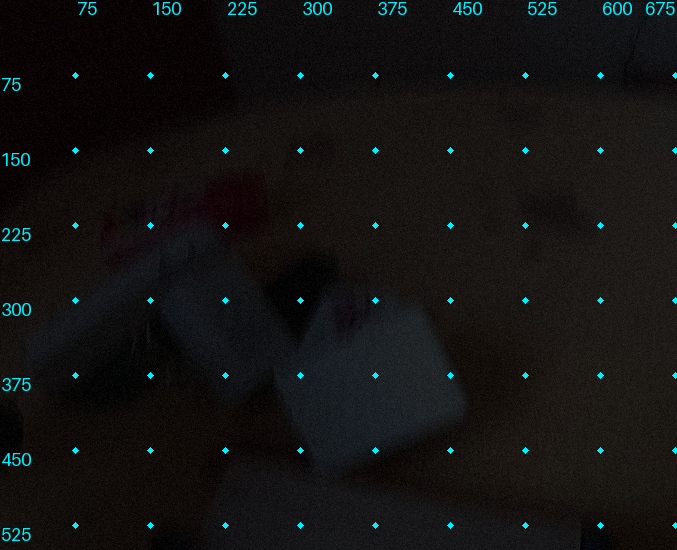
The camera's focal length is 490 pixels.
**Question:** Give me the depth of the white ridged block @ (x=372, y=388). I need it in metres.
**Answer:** 0.118m.

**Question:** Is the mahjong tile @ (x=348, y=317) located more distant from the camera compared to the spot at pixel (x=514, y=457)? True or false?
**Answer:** True.

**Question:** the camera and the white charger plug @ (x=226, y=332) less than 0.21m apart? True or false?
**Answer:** True.

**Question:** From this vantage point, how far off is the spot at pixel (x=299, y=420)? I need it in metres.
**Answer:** 0.121m.

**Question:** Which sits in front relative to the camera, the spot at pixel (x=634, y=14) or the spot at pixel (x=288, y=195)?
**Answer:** The spot at pixel (x=288, y=195).

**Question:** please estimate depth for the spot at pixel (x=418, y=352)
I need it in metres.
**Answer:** 0.117m.

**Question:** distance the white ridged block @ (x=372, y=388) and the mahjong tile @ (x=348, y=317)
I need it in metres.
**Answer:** 0.044m.

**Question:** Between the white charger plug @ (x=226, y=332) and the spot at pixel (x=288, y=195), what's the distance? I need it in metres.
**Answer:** 0.144m.

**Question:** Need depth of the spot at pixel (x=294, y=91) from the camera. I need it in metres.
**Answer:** 1.512m.

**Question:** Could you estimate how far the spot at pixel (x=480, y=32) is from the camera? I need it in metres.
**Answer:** 1.325m.

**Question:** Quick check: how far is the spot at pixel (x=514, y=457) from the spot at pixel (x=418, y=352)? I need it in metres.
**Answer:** 0.047m.

